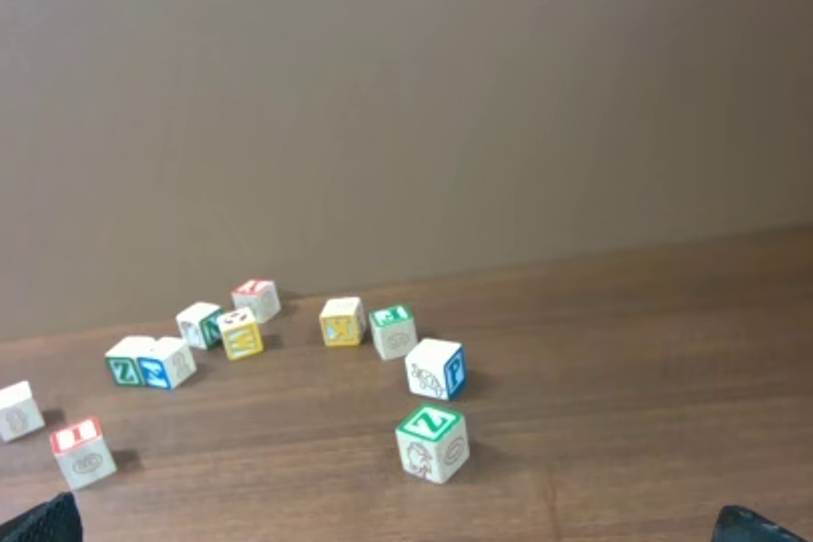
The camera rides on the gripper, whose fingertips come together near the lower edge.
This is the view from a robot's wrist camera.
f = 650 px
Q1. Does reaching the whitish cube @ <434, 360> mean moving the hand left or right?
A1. right

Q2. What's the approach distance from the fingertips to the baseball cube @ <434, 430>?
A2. about 23.4 centimeters

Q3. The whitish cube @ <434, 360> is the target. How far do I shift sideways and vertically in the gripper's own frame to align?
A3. right by 2.4 centimeters, down by 15.1 centimeters

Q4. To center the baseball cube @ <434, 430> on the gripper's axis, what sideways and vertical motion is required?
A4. right by 2.1 centimeters, down by 15.1 centimeters

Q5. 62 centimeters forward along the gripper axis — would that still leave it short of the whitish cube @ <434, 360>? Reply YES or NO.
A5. NO

